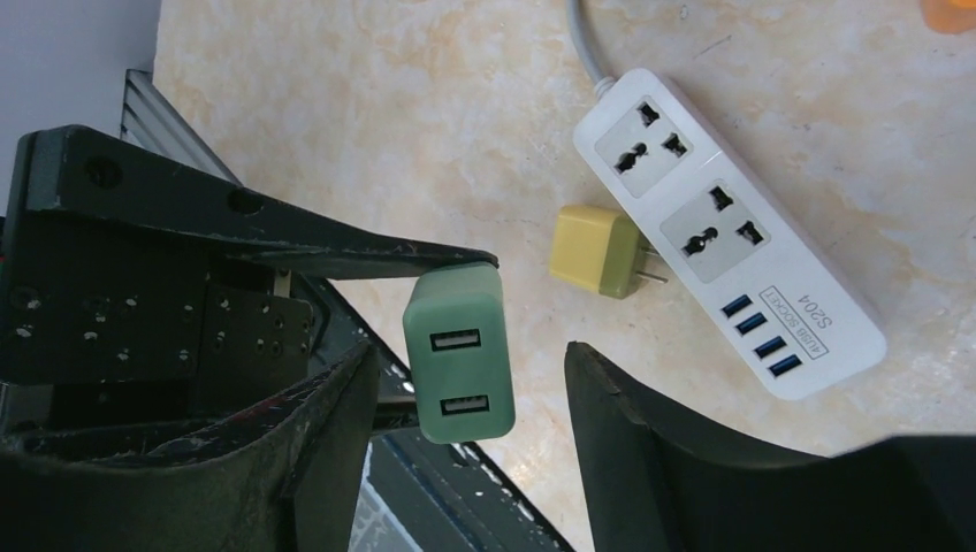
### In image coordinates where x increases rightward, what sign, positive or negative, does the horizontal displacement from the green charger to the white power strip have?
positive

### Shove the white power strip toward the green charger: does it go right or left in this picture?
left

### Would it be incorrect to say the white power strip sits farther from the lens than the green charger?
no

